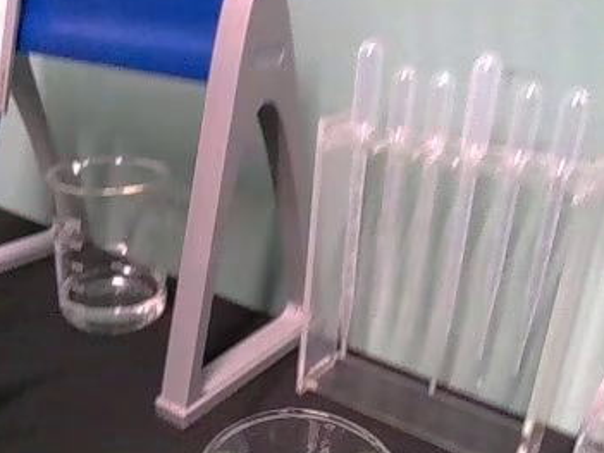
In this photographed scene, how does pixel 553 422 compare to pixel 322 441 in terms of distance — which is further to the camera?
pixel 553 422

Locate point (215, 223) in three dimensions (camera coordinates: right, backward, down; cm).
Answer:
(-5.1, -40.0, -0.2)

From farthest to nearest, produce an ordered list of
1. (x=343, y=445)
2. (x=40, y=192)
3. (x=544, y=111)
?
(x=40, y=192)
(x=544, y=111)
(x=343, y=445)

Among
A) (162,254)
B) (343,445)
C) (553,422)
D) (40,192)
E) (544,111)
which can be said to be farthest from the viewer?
(40,192)

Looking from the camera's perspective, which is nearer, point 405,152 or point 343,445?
point 343,445

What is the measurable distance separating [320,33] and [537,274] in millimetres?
215

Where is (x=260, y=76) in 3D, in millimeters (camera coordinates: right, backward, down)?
(-25, -402, -87)

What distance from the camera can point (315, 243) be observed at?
43.3cm

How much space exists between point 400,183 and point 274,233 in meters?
0.135

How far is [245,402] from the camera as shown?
448 mm

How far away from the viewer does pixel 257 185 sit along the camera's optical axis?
54.4 cm

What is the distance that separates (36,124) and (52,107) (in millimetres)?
76

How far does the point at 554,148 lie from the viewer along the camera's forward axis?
361 mm

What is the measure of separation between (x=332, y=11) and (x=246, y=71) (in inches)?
4.15

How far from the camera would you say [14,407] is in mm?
426

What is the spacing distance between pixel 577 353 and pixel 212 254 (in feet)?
0.774

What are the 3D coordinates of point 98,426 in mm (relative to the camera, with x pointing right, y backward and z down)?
(-128, -414, 126)

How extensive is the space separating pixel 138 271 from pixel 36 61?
0.261 metres

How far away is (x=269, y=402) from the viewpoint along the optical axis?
45.0 centimetres

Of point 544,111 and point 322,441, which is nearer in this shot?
point 322,441

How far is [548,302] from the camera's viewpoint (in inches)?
16.68

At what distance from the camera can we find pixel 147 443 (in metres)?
0.403

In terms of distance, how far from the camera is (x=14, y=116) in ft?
2.301
